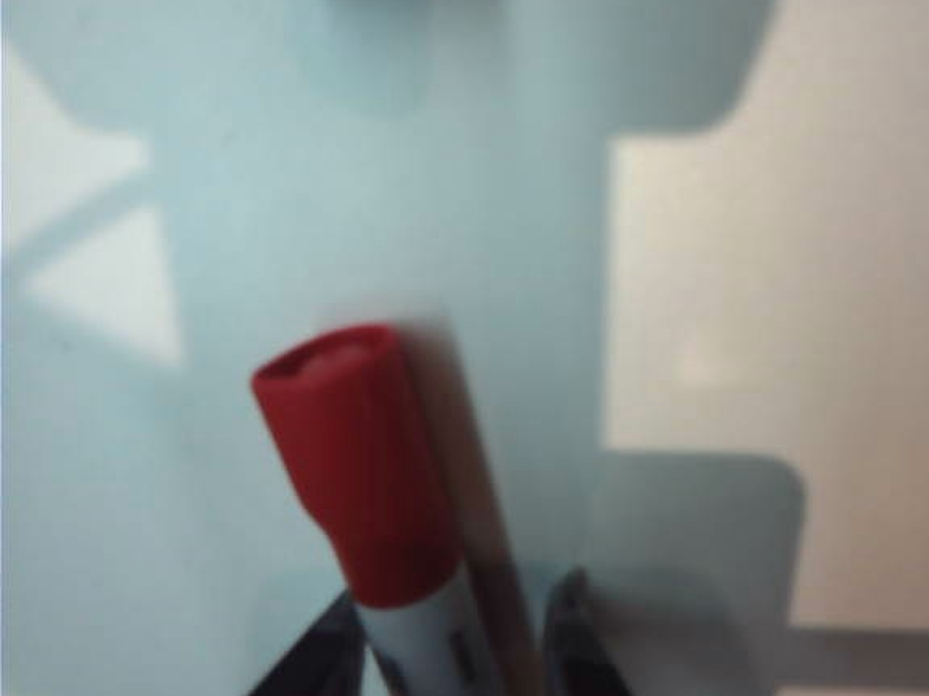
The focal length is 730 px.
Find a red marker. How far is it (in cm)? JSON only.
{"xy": [339, 403], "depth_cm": 7.3}
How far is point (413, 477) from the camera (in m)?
0.080
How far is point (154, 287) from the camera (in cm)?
8.7
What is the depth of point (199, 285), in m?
0.087
